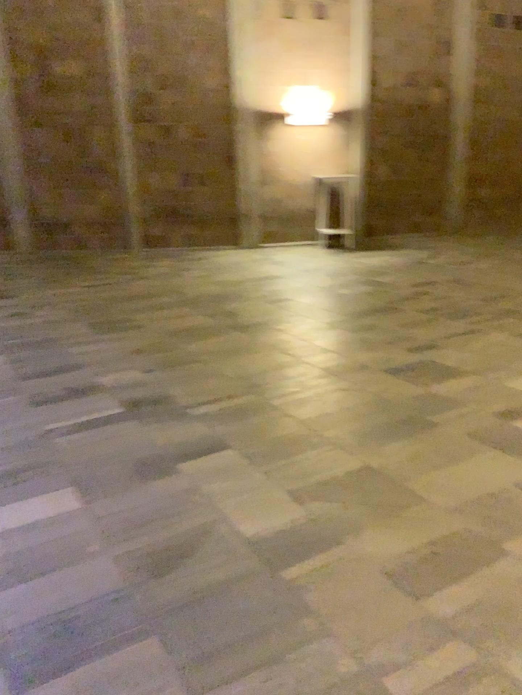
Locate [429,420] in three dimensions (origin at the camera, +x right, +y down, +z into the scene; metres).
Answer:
(0.90, 0.43, 3.07)

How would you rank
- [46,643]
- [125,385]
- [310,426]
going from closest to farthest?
1. [46,643]
2. [310,426]
3. [125,385]

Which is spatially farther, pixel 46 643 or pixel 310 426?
pixel 310 426

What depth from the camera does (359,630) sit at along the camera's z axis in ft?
5.65

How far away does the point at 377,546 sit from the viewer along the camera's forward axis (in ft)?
6.88

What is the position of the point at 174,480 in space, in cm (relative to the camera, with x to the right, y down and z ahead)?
(-39, 63, 260)

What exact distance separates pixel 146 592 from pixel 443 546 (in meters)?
1.05

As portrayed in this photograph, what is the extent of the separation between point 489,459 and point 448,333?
199 centimetres

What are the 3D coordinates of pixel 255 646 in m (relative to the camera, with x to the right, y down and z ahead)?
(-0.01, 0.89, 1.68)

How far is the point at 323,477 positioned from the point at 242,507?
1.36 feet

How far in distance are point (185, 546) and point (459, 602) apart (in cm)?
97

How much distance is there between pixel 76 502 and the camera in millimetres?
2455

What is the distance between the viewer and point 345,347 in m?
4.32

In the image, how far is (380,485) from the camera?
2.49 meters

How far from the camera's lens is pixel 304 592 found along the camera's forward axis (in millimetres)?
1886

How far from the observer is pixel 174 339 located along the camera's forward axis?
4.69 m

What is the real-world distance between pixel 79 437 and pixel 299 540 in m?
1.45

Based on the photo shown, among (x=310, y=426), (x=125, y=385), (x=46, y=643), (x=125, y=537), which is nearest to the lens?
(x=46, y=643)

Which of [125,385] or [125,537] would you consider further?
[125,385]

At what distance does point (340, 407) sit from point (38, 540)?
68.5 inches

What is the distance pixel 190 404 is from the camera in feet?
11.2

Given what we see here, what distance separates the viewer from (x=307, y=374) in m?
3.81
